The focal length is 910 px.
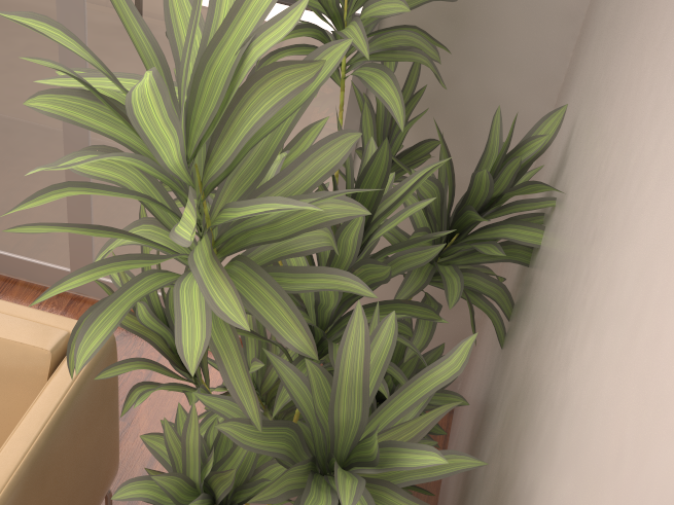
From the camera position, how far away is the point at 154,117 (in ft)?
4.28

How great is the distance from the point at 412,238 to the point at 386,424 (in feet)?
2.37

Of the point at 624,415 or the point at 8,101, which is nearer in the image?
the point at 624,415

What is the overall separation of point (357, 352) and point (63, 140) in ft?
7.66

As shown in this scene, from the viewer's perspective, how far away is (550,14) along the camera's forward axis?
2.85 meters

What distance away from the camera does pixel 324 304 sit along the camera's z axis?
207 cm

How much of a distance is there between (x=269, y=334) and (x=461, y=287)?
1.56 meters

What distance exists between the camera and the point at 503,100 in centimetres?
302

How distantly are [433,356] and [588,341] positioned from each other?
127cm

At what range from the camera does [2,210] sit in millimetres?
3693

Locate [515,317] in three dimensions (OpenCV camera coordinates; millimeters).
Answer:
(484, 177, 2472)

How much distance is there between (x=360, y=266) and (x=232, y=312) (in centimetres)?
71

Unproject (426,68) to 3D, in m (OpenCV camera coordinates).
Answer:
(0.29, -0.58, 3.02)

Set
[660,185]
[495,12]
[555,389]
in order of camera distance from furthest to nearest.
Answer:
[495,12], [555,389], [660,185]

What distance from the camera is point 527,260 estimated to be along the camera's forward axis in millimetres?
2484

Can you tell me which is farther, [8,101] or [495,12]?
[8,101]

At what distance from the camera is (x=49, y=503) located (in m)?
2.30

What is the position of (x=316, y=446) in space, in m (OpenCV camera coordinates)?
(-0.04, 0.36, 1.64)

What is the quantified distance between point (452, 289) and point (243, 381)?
35.5 inches

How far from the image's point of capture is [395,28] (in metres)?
2.37

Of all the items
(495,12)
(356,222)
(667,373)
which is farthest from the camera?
(495,12)

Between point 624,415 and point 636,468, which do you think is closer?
point 636,468

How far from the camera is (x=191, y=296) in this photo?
150 cm
